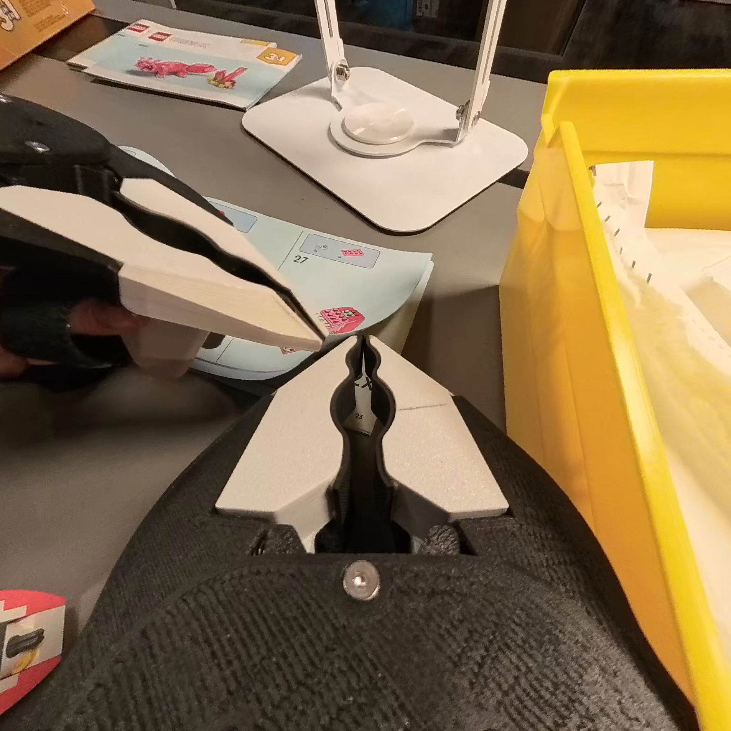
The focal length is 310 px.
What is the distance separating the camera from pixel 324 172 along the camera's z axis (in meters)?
0.251

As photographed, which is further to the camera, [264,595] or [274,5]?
[274,5]

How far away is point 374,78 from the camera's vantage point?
32.2 centimetres

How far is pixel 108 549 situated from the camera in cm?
13.6

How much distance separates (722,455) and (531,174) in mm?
118

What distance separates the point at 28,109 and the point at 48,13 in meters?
0.484

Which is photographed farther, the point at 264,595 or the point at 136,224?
the point at 136,224

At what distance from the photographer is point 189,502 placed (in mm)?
66

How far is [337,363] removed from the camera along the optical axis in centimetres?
11.3

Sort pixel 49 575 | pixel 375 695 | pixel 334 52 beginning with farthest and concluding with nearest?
pixel 334 52 → pixel 49 575 → pixel 375 695

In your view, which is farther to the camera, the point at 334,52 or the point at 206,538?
the point at 334,52

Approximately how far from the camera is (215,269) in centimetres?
10.5

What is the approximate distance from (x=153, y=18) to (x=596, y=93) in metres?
0.592

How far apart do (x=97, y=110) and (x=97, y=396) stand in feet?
1.063

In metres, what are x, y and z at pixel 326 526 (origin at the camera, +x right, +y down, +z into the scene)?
(-0.018, 0.073, 0.139)

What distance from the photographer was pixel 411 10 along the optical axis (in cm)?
211.0

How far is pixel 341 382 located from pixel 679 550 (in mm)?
82

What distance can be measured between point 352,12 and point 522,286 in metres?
3.317

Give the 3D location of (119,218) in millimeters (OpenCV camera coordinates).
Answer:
(-81, -49, 102)

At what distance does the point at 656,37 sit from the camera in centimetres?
192.0

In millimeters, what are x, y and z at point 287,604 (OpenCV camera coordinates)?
(-12, 37, 47)

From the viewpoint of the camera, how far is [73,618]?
125 millimetres

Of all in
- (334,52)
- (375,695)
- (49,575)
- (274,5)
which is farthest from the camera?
(274,5)
